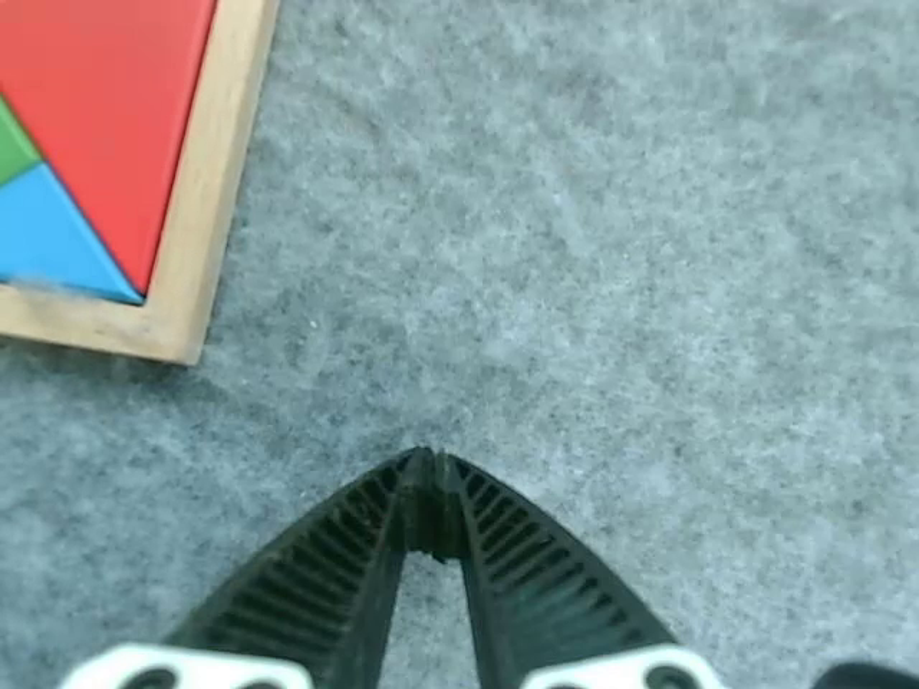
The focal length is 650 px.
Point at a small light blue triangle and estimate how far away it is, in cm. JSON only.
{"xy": [49, 244], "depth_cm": 12.4}
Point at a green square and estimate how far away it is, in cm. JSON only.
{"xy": [17, 150], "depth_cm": 12.5}
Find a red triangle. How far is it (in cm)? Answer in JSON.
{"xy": [96, 72], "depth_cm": 12.9}
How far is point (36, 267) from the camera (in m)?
0.12
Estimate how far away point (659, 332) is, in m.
0.14
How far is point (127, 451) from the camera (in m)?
0.13
